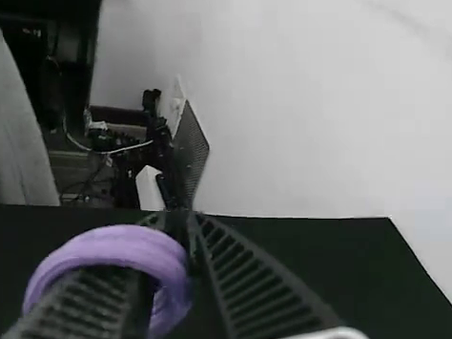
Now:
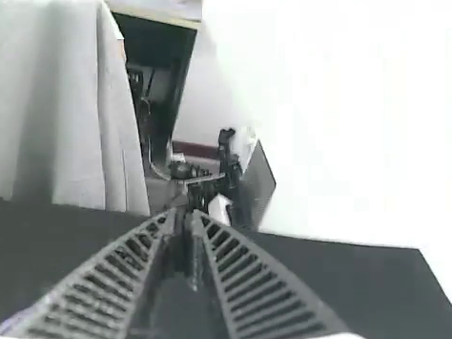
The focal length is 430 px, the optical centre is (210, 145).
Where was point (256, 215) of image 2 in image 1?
[189, 183]
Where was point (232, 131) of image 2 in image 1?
[157, 91]
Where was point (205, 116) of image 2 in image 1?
[125, 75]
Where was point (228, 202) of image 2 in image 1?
[158, 172]
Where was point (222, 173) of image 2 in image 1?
[149, 140]
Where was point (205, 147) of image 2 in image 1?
[128, 111]
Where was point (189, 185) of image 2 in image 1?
[113, 156]
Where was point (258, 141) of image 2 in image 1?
[187, 102]
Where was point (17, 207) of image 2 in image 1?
out of view
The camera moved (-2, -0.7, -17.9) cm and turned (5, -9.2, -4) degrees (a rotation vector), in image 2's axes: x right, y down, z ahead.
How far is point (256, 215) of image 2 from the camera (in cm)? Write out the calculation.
In image 1: (189, 183)
Lens distortion: small
Corrected for the turn = (189, 183) rotated by (-5, 9.2, 4) degrees = (254, 222)
Parallax in y = 222 - 215 = 7 px, too small to triangulate
Estimated depth ≈ 147.1 cm
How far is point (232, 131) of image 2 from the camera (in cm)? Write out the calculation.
In image 1: (157, 91)
Lens distortion: small
Corrected for the turn = (157, 91) rotated by (-5, 9.2, 4) degrees = (229, 128)
Parallax in x = 229 - 232 = -3 px, too small to triangulate
Estimated depth ≈ 189.6 cm
